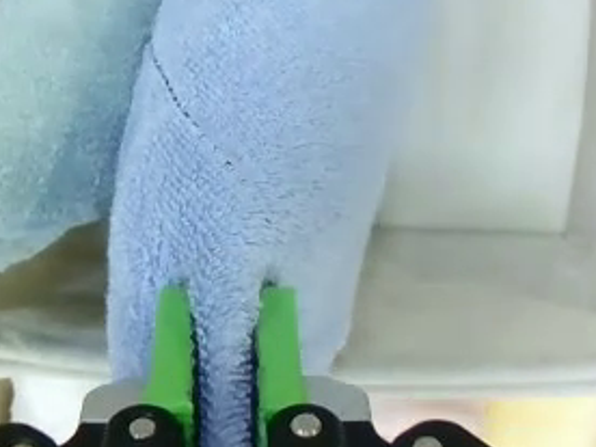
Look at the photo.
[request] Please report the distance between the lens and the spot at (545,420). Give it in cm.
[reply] Depth: 31.7 centimetres.
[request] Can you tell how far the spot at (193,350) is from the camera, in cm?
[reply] About 13.6 centimetres.
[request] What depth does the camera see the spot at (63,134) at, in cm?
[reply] 18.4 centimetres.
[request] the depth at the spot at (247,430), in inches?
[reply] 5.2 inches.
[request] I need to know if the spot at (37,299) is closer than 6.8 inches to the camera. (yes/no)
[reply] no
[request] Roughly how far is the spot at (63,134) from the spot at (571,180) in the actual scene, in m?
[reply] Close to 0.270 metres.
